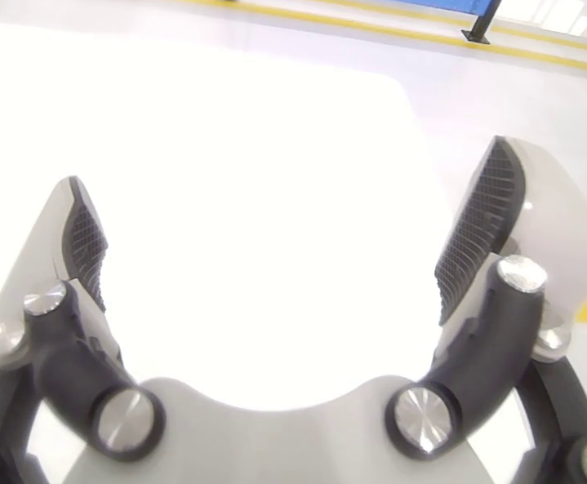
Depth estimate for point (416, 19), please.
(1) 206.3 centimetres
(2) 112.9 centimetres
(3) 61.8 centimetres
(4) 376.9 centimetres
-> 1
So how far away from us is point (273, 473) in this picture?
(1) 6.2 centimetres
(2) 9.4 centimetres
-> 1
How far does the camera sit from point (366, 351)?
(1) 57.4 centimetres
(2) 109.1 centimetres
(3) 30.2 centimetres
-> 3
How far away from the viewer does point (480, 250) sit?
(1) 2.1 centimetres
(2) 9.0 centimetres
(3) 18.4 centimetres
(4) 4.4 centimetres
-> 2
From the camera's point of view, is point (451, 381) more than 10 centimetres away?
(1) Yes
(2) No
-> 2
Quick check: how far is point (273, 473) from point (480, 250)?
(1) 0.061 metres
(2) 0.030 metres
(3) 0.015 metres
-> 1
